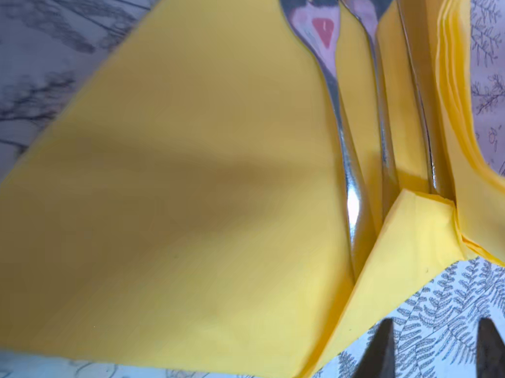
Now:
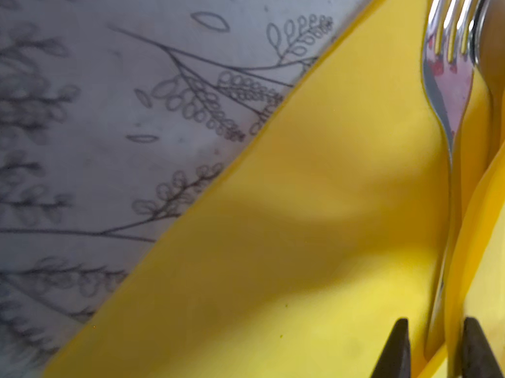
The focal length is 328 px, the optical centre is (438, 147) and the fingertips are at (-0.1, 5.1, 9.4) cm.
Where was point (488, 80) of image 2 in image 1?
[358, 15]
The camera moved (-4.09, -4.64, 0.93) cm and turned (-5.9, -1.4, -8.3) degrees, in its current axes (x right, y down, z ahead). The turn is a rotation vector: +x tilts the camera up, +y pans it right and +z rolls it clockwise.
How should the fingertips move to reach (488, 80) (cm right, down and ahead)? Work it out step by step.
Same point in image 1: (358, 15)
Lens distortion: small
Corrected for the turn = (358, 15) rotated by (5.9, 1.4, 8.3) degrees = (386, -35)
Shift in y = -35 - 80 = -115 px
Pixels from centre = -35 - 147 = -182 px
Depth = (focal length · move down - pixels from centre · move ahead) / shift = (328 · (-4.64) - (-182) · 0.93) / (-115) = (-1521.92 - (-169.26)) / (-115) = -1352.66 / (-115) = 11.8 cm
Right of the camera ≈ 1.8 cm
Down from the camera ≈ -2.2 cm
Offset = (right, down, depth) - fingertips = (1.8, -2.2, 11.8) - (-0.1, 5.1, 9.4) = (1.9, -7.3, 2.4) cm
Between the fingers? no
